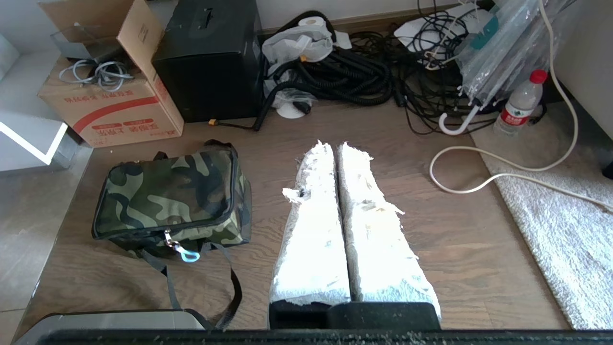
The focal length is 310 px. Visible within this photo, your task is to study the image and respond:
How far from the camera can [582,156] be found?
2.787 feet

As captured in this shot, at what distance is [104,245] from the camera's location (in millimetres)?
845

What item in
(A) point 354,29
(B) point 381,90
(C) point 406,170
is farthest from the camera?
(A) point 354,29

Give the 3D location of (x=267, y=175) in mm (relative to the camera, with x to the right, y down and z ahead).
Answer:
(-117, 5, 923)

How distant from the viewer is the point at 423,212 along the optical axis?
0.80m

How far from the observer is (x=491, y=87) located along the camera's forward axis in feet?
2.57

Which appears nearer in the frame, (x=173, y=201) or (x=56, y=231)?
(x=173, y=201)

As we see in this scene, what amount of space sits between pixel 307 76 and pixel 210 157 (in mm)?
496

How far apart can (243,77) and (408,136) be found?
1.735ft

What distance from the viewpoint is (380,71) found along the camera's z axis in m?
1.06

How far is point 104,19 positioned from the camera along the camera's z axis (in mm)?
952

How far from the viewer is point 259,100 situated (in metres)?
1.03

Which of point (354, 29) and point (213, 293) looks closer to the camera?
point (213, 293)

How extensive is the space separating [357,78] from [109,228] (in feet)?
2.71

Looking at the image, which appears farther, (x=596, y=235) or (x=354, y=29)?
(x=354, y=29)

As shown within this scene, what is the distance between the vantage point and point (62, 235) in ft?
2.88

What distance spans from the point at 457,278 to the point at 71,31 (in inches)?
50.67

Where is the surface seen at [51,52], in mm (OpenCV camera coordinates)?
(-1000, -474, 1211)

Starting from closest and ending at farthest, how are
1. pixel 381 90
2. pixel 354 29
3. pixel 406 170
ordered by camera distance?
pixel 406 170 → pixel 381 90 → pixel 354 29

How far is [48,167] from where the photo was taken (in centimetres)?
101.6

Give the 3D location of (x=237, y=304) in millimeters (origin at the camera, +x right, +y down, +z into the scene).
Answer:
(-160, 299, 711)

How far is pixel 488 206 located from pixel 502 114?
0.900 ft

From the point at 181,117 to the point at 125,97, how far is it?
7.48 inches
